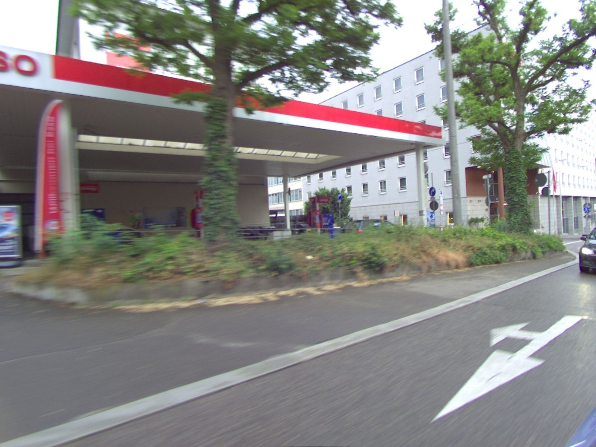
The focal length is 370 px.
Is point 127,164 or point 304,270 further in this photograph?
point 127,164

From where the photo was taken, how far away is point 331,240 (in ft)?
31.5

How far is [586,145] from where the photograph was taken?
56081 mm

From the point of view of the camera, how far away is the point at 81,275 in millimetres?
6315

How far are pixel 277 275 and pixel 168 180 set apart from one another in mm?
21038

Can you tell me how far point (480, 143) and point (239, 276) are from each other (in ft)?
56.1

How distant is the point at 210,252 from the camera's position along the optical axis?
7.41m

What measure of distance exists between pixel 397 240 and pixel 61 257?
837cm

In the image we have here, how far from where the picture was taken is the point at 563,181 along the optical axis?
45.7 meters

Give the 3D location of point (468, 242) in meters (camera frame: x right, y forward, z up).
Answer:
(5.49, 11.72, -0.59)

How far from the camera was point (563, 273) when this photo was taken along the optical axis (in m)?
10.0

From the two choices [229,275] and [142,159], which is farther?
[142,159]

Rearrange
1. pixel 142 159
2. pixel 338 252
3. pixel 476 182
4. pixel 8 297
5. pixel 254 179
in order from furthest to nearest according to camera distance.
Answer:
pixel 476 182 > pixel 254 179 > pixel 142 159 > pixel 338 252 > pixel 8 297

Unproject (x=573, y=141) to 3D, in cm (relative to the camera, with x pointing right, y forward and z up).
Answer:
(3878, 5018, 1107)

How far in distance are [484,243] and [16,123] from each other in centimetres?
1662

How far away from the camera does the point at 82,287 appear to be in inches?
244

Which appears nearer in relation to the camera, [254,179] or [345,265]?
[345,265]

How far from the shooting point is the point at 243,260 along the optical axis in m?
7.12

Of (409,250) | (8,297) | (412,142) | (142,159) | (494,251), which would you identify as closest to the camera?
(8,297)

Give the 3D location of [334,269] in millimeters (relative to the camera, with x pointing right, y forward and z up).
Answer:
(827, 8384, -998)

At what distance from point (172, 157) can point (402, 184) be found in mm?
28916

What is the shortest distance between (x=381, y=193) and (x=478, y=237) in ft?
109

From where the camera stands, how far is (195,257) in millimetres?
6833
